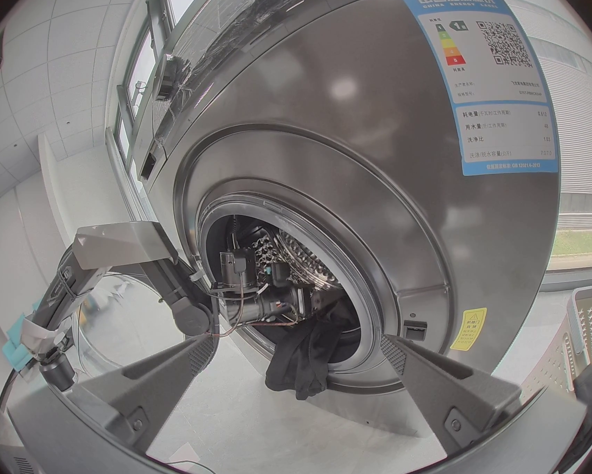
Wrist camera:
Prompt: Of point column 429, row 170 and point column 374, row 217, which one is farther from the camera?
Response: point column 374, row 217

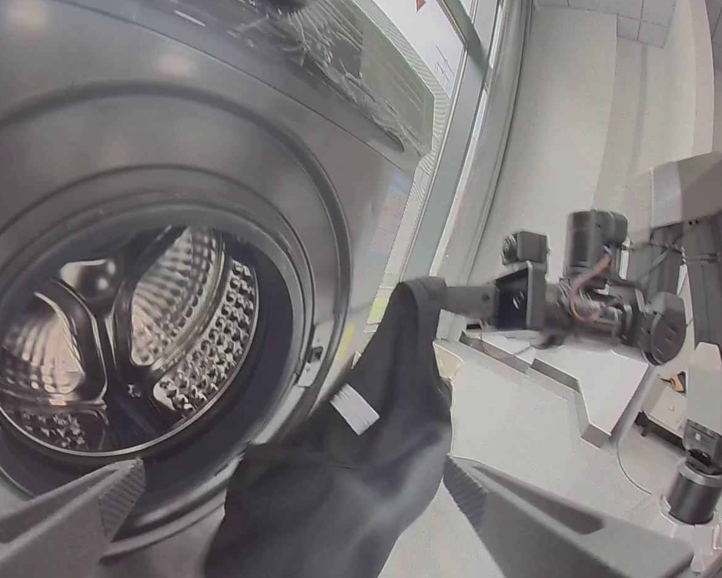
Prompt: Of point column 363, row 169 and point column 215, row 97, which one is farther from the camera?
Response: point column 363, row 169

